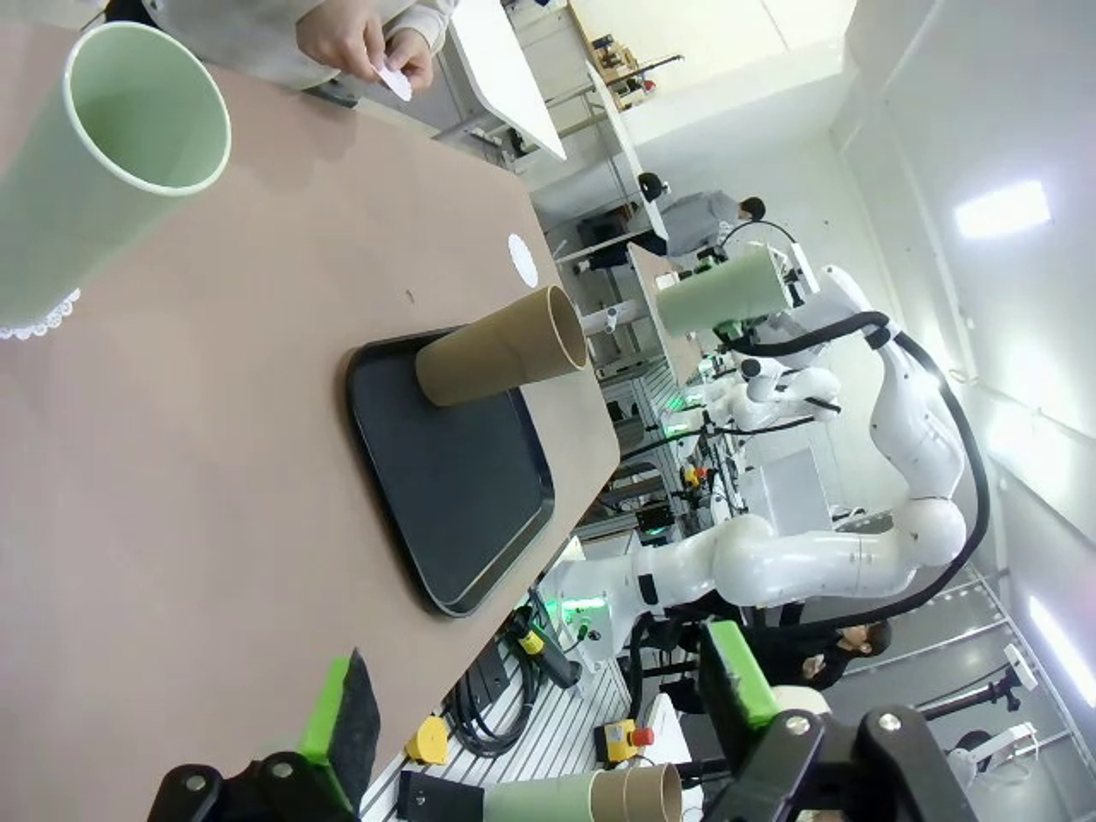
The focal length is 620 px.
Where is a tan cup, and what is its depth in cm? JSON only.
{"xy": [531, 341], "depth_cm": 55.0}
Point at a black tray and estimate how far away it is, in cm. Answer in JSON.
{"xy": [463, 475], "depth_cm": 64.3}
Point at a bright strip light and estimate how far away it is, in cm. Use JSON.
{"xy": [1018, 206], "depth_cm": 233.4}
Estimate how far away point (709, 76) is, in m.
3.879
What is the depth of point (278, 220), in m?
0.478
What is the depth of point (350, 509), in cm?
47.0
